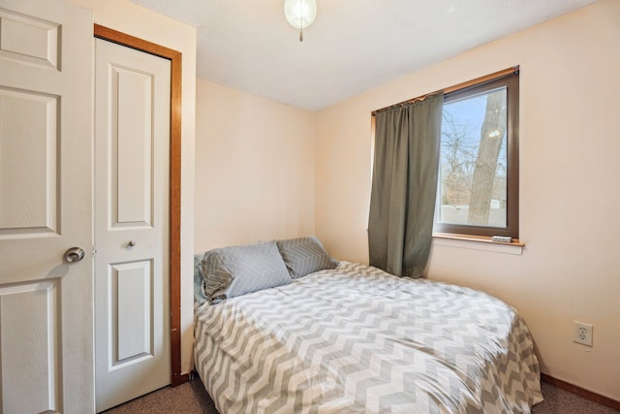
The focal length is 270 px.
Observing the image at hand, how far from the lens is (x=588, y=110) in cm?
151

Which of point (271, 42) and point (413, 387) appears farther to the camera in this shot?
point (271, 42)

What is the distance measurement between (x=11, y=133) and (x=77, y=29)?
542 mm

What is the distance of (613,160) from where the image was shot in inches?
56.8

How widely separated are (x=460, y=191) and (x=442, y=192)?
145 millimetres

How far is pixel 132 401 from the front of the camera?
150 cm

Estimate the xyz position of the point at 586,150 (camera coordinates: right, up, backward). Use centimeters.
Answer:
(158, 32, -152)

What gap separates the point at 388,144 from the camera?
2443 mm

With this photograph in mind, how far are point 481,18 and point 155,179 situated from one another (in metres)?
2.18

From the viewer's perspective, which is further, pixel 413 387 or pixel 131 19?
pixel 131 19

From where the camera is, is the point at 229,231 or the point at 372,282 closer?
the point at 372,282

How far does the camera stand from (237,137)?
8.57 ft

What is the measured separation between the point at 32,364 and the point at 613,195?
295 cm

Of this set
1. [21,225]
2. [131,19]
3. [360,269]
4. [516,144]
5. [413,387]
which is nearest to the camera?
[413,387]

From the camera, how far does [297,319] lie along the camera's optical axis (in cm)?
144

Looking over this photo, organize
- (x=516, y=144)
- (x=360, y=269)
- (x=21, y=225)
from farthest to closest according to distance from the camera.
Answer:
(x=360, y=269) → (x=516, y=144) → (x=21, y=225)

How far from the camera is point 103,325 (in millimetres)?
1413

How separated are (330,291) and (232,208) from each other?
1279 millimetres

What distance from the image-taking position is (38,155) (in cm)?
115

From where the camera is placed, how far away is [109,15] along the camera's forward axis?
143 centimetres

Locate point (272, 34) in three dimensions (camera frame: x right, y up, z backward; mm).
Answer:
(-246, 1139, -1757)

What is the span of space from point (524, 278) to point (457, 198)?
0.71 m

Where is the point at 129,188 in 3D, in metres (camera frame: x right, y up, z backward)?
(-1.01, 0.10, -1.49)
